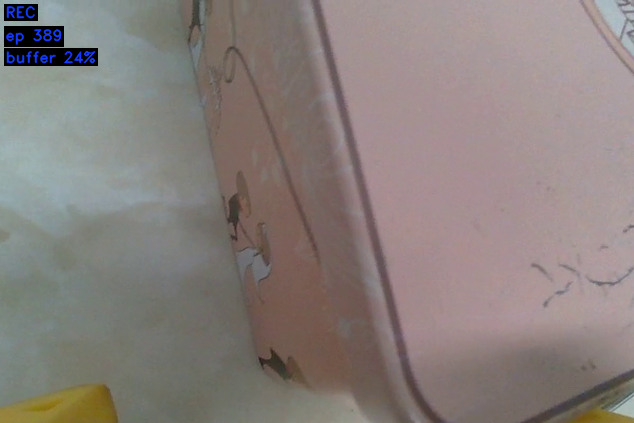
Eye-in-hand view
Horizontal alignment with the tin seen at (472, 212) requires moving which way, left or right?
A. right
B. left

A. right

